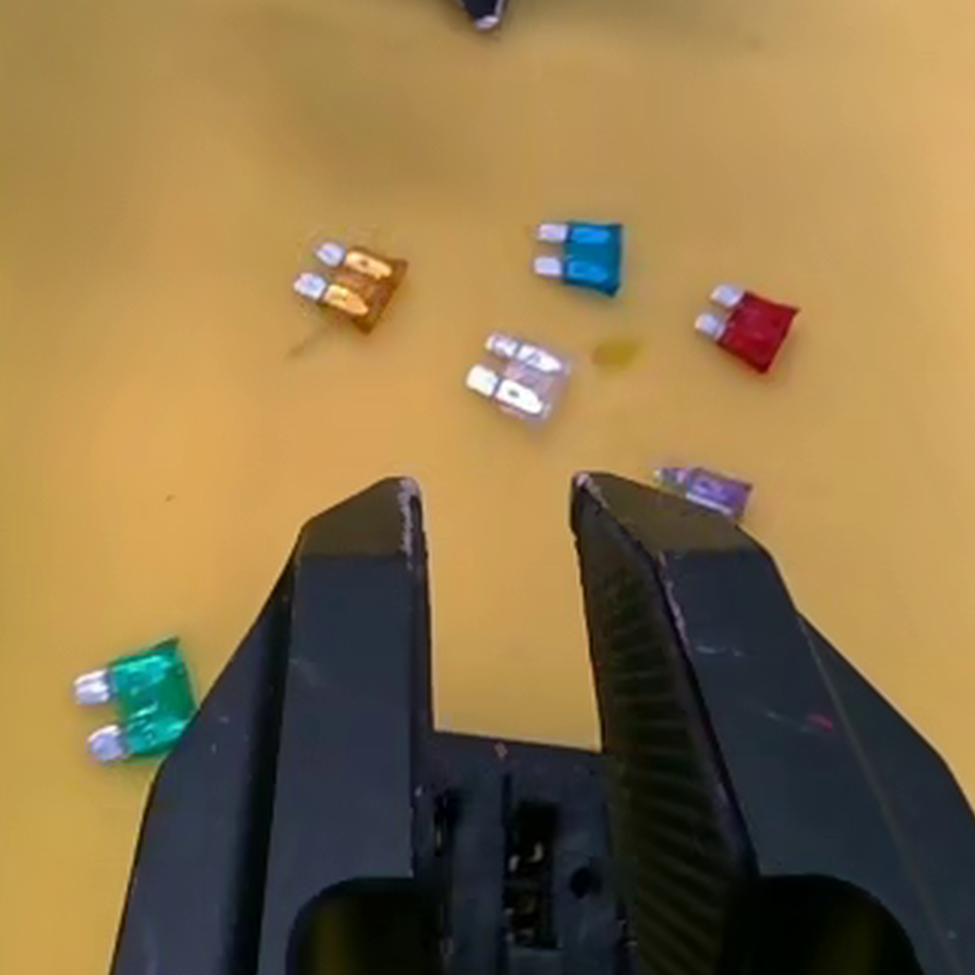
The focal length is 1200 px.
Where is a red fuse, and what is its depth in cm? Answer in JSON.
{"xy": [748, 326], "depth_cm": 26.1}
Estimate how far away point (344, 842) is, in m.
0.06
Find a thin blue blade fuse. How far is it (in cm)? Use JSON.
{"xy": [587, 259], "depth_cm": 26.2}
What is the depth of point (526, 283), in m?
0.26
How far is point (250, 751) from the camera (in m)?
0.07
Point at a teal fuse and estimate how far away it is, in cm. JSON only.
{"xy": [147, 684], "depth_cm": 19.6}
